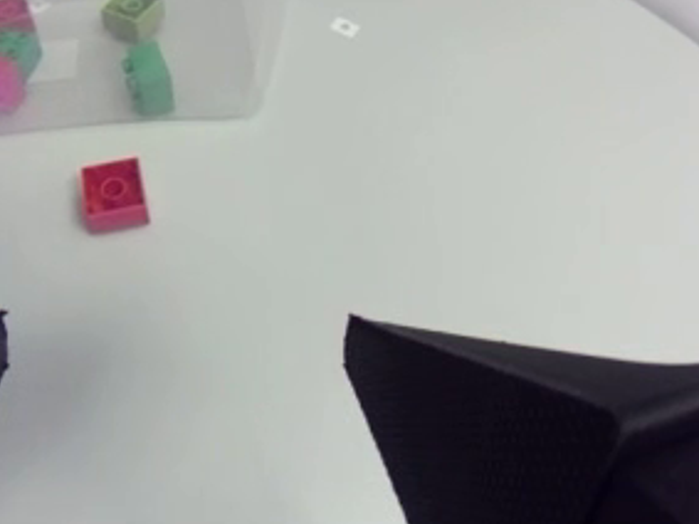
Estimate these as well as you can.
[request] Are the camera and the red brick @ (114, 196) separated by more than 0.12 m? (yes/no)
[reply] Yes.
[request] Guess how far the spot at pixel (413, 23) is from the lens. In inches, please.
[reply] 15.5 in.
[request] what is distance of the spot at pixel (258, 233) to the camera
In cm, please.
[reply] 29.5 cm.
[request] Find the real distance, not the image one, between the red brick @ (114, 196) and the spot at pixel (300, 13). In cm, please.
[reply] 20.4 cm.
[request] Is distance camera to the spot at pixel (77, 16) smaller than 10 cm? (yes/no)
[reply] No.
